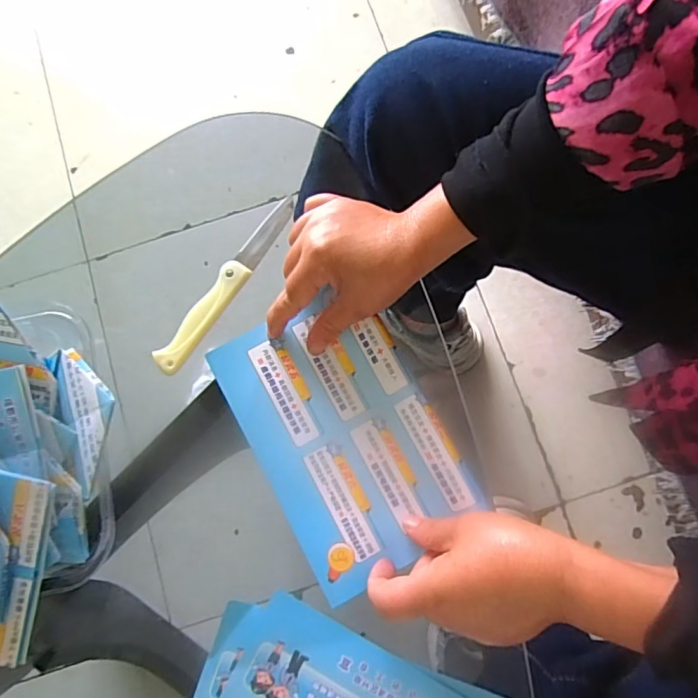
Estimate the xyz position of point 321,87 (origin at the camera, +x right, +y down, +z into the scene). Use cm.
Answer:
(-5.0, -47.6, 92.4)

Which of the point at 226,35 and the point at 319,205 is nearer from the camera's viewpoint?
the point at 319,205

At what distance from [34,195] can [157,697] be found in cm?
86.6

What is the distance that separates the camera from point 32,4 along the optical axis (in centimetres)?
98.2

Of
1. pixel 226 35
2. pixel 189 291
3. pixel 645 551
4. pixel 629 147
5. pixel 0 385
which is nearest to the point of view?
pixel 629 147

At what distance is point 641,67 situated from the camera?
26.9 cm

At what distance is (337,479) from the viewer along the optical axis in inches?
14.92

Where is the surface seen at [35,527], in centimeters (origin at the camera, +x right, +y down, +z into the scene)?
(-19.8, 11.2, 31.9)

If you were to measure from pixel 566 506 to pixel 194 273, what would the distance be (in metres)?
0.69

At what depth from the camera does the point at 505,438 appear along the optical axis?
77.8 centimetres

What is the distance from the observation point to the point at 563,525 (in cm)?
74.2

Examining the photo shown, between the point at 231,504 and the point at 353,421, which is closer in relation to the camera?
the point at 353,421

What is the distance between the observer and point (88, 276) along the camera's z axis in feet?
2.89

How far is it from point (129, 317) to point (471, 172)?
644 mm

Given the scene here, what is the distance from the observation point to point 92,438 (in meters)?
0.34

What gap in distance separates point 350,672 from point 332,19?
1.03m

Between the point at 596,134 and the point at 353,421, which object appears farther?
the point at 353,421

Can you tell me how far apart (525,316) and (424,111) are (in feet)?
1.69

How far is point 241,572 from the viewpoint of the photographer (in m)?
0.76

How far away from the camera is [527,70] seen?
349mm

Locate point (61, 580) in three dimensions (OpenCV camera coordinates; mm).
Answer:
(-192, 155, 339)

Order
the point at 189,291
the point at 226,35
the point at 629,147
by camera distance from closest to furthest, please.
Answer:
1. the point at 629,147
2. the point at 189,291
3. the point at 226,35

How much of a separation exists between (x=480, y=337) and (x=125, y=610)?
0.65m
